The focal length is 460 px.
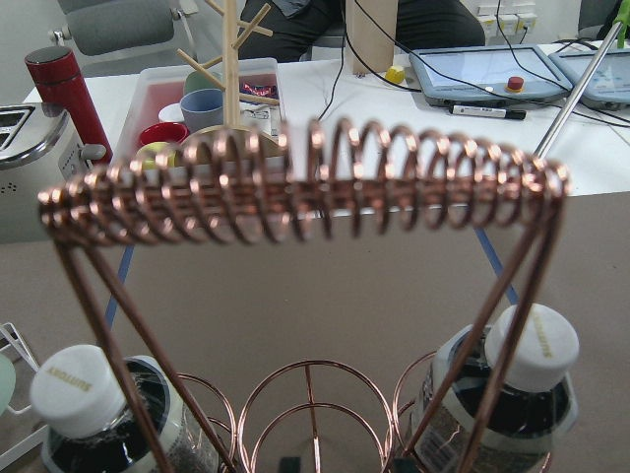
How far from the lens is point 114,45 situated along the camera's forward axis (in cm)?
193.3

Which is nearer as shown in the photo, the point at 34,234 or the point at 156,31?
the point at 34,234

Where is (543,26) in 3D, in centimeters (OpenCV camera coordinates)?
(117.0, -109.1, 233.6)

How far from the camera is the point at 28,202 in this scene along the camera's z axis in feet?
1.809

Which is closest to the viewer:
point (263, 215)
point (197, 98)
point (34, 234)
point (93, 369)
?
point (263, 215)

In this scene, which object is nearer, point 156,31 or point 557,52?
point 557,52

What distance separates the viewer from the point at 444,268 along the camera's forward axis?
484mm

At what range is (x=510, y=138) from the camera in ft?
2.774

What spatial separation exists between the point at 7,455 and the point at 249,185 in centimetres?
39.6

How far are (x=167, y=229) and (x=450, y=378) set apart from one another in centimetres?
10.9

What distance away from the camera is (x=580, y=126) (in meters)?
0.864

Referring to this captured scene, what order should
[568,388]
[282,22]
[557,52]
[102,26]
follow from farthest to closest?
[102,26], [282,22], [557,52], [568,388]

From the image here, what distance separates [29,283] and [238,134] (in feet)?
0.940

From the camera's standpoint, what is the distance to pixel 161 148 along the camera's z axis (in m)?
0.649

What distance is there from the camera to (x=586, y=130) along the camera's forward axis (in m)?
0.855

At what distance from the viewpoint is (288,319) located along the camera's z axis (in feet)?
1.455

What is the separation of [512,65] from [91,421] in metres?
1.060

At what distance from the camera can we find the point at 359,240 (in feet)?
1.700

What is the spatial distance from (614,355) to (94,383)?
0.421 m

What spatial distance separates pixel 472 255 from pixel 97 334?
452mm

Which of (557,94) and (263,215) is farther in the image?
(557,94)

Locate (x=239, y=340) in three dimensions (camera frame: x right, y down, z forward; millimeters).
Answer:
(-71, 95, 429)

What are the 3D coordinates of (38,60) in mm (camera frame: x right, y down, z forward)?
(-372, -240, 613)
